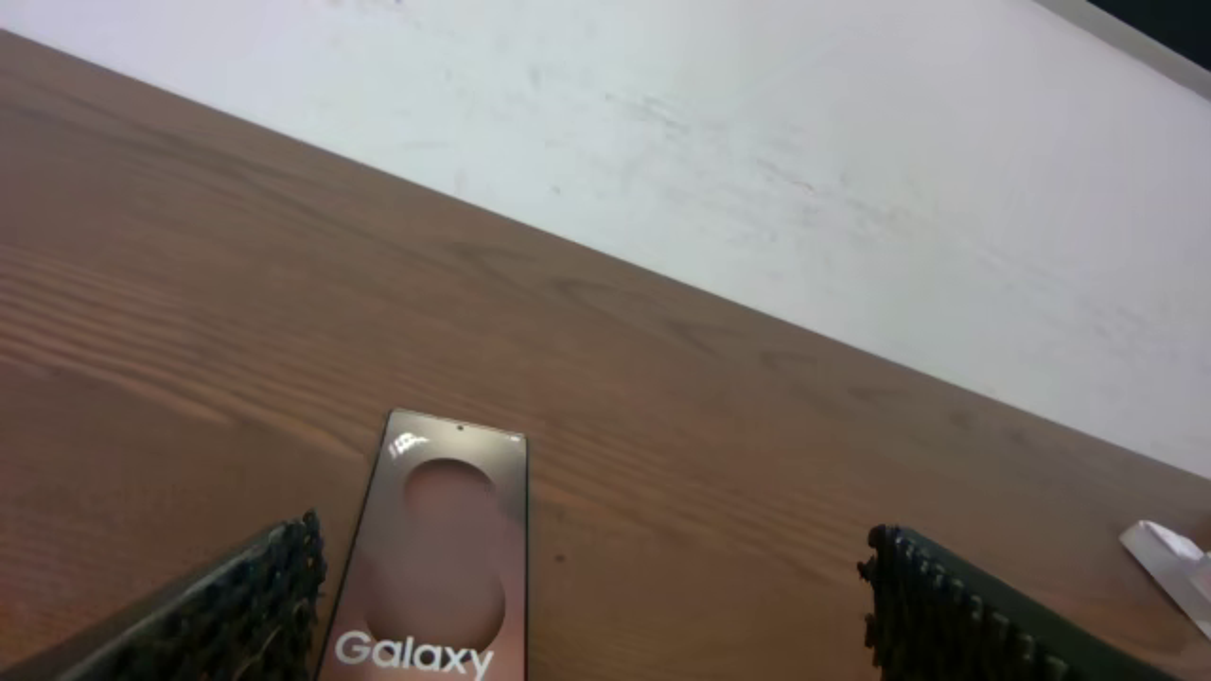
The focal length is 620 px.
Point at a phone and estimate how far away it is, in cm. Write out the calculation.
Pixel: (430, 598)
Opposite edges: (352, 545), (526, 545)
Span in pixels = 526 - 352 = 174 px
Real span ~ 7.6 cm
Distance = focal length * real span / span in pixels = 620 * 7.6 / 174 = 27.1 cm
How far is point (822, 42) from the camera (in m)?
0.520
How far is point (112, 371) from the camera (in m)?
0.280
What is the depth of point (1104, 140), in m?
0.592
